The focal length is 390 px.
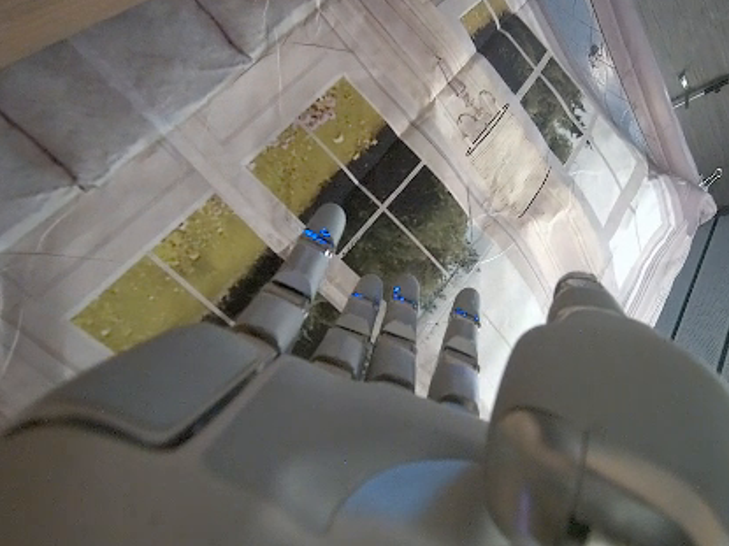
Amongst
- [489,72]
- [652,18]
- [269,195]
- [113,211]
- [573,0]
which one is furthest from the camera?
[652,18]

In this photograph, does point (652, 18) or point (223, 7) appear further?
point (652, 18)

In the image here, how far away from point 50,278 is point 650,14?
2.033 metres

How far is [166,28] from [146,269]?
20.7 centimetres

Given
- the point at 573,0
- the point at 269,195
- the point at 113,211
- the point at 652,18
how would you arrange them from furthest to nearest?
1. the point at 652,18
2. the point at 573,0
3. the point at 269,195
4. the point at 113,211

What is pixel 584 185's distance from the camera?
566 mm

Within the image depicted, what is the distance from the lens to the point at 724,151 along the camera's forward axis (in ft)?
5.027

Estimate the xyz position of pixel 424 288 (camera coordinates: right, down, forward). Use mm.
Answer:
(72, 17, 453)

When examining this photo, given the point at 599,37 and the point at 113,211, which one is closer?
the point at 113,211

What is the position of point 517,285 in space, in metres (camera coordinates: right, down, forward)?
(0.205, 0.015, 0.494)

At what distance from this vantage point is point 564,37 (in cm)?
68.3

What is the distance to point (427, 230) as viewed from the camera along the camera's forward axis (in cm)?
46.1

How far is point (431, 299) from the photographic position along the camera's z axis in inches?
17.84

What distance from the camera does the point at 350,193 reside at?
17.95 inches

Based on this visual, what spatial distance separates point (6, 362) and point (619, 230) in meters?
0.756

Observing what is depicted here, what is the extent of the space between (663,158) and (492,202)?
63.0 cm

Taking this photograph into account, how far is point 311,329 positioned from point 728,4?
1.916m

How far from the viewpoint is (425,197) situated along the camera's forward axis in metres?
0.465

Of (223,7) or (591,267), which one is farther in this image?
(591,267)

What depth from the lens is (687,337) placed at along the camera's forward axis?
4.438 feet

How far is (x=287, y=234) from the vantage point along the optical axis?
441mm

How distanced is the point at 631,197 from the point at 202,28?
65.1 cm

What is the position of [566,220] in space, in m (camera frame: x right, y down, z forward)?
(0.302, -0.074, 0.541)
